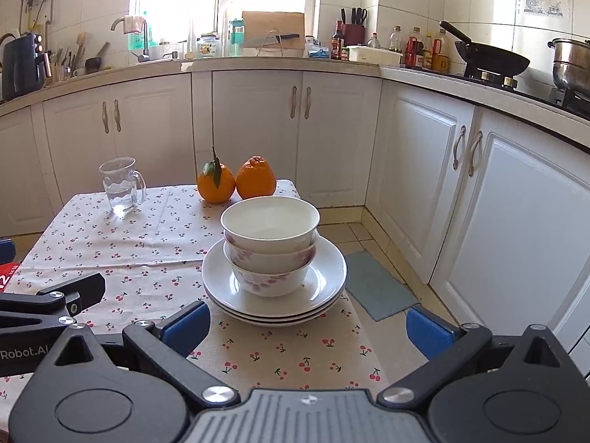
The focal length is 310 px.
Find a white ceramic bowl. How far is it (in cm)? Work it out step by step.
Position in the image: (263, 224)
Edge pixels: (222, 226), (318, 223)
Size in pixels = sqrt((318 - 222)^2 + (226 - 223)^2) = 96 px
Real size: about 10.9 cm
Depth = focal length * real size / size in pixels = 310 * 10.9 / 96 = 35.2 cm
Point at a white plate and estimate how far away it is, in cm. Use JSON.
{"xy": [325, 278], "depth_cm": 39.4}
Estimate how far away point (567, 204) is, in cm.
50.9
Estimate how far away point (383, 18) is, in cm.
129.8
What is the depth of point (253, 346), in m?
0.328
